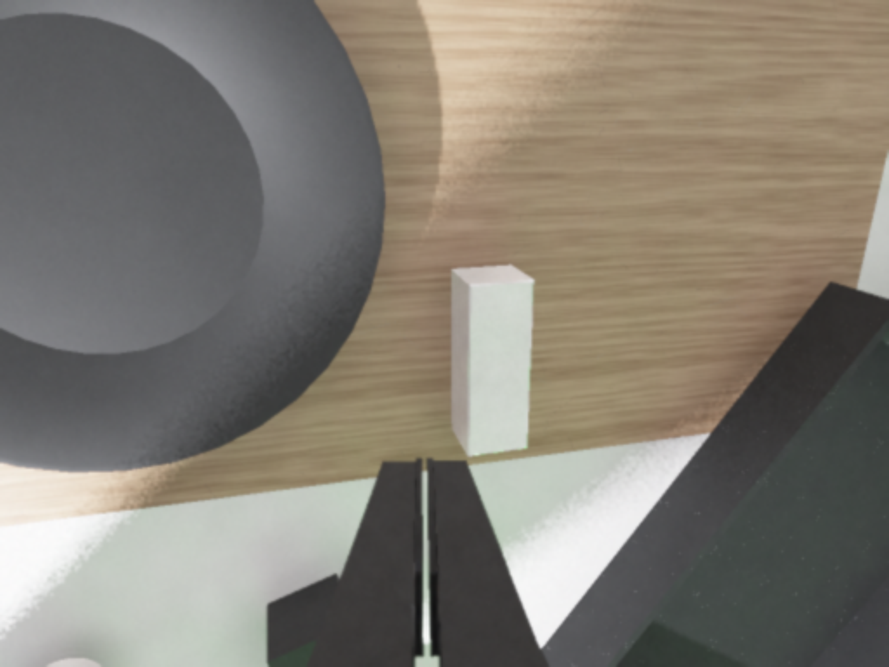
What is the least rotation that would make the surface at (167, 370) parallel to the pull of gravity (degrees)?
69

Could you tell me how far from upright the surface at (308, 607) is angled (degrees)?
0

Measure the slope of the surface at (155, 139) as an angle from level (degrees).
0

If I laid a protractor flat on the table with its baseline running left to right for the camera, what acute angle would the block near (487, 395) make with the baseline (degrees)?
90

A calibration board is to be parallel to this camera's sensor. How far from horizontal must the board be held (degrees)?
24

